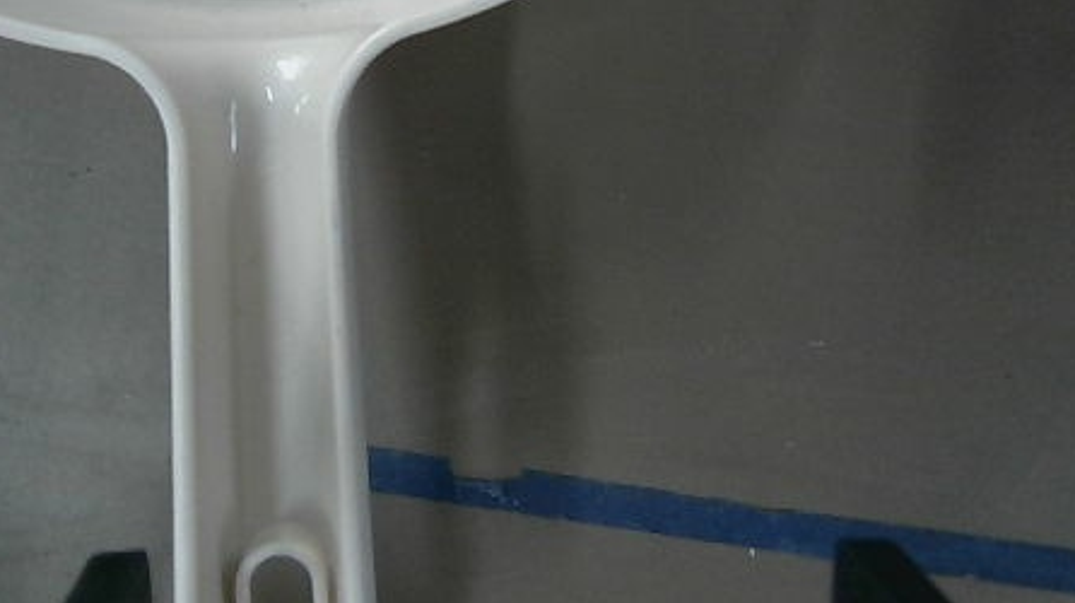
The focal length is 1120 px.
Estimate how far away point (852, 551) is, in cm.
14.0
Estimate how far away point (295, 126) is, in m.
0.185
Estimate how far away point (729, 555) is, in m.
0.252
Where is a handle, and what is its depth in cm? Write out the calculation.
Position in the image: (268, 454)
Endpoints: (172, 395), (360, 391)
Size in pixels = √((360 − 172)² + (395 − 391)²) = 188 px
Actual size ≈ 3.0 cm
Distance from the camera = focal length × actual size / size in pixels = 1120 × 3.0 / 188 = 17.9 cm
